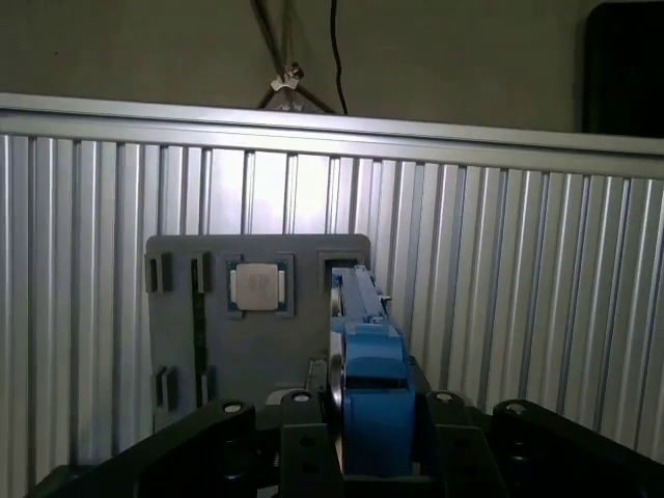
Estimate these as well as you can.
**Let me know whether the point at [17, 297] is farther from the camera than 9.6 in.**
Yes

**How far from the camera would you say the point at [433, 227] is? I need it in inches.**
I'd estimate 15.2 in.

**distance the point at [281, 212] and the point at [116, 424]
I need it in inches.**
Straight line: 10.4 in.

**What's the depth to the point at [36, 319]? I need it in inches.**
I'd estimate 15.2 in.

**If I drew a straight line from the point at [581, 138] to the point at [17, 297], how long would it be? I need it in inches.**
Roughly 21.8 in.

